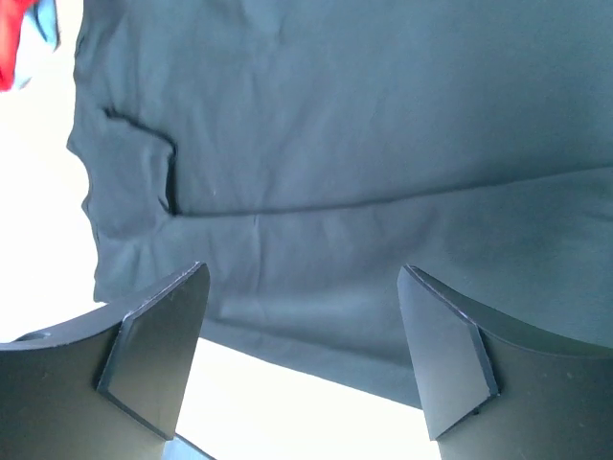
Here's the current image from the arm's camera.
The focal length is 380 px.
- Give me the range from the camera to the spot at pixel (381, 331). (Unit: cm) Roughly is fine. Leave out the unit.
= 23
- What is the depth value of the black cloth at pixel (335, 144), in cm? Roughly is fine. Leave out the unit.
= 23
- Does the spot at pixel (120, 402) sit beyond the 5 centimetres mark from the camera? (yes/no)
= Yes
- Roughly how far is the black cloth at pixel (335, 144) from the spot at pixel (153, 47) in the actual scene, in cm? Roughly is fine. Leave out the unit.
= 23
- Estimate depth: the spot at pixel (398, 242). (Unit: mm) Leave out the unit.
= 210
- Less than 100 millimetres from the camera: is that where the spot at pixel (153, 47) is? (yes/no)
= No
